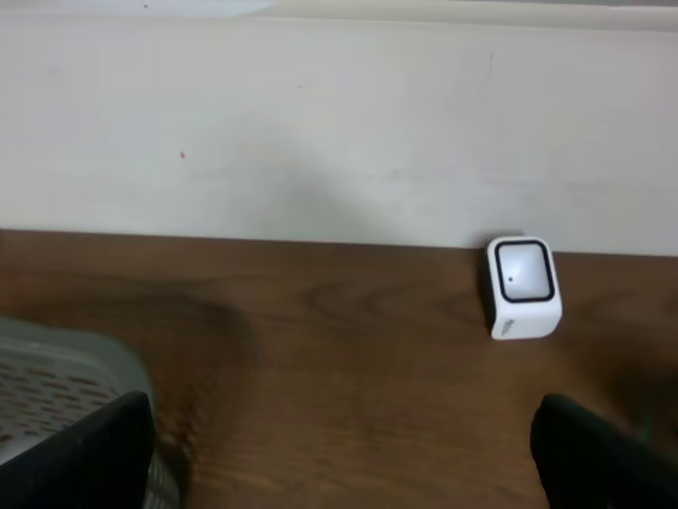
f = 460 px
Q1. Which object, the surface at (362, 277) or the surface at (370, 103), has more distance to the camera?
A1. the surface at (362, 277)

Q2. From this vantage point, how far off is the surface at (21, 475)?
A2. 62 mm

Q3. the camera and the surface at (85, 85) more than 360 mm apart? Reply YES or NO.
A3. YES

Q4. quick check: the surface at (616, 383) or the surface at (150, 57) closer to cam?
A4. the surface at (150, 57)

